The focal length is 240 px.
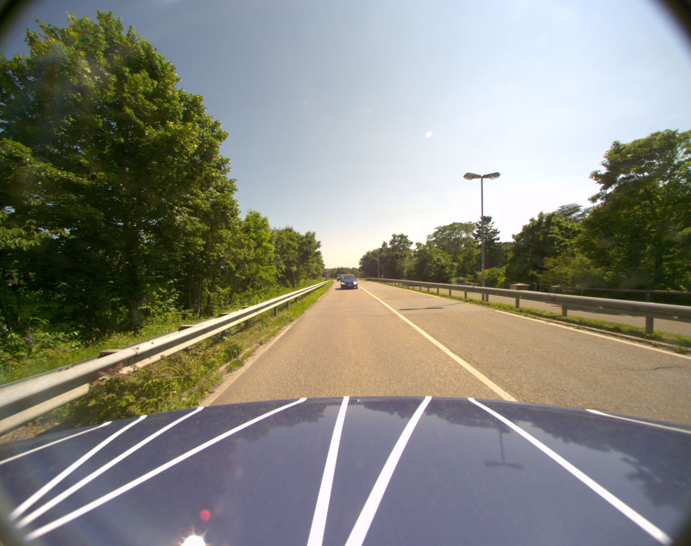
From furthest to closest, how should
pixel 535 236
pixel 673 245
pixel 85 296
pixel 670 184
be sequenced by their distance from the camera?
pixel 535 236
pixel 670 184
pixel 673 245
pixel 85 296

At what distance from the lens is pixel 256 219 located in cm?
1593

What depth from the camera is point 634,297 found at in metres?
9.79

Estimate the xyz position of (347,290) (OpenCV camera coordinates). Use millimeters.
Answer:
(28, 1492, 23591)

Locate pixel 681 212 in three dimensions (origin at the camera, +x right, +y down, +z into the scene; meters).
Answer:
(14.55, -2.76, 10.57)

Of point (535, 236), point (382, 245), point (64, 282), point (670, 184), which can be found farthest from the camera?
point (382, 245)

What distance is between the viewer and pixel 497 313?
9514 millimetres

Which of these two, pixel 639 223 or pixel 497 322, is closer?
pixel 497 322

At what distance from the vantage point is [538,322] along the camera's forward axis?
7.64m

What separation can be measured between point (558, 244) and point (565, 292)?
6.51 m

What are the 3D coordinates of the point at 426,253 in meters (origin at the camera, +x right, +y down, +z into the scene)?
(11.44, -3.25, 34.93)

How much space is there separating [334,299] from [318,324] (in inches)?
316

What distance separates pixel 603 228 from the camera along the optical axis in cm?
1229

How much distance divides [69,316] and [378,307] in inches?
436

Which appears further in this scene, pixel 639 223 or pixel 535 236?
pixel 535 236

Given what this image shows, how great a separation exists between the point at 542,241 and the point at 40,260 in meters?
30.0

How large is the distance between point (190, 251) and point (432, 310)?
1141cm

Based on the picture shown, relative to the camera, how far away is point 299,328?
25.5 ft

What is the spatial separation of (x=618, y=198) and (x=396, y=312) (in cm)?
1324

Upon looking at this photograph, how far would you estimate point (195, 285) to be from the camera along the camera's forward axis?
40.5 feet

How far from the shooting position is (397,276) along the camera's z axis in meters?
57.2

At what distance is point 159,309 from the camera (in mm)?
7163

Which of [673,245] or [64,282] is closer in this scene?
[64,282]
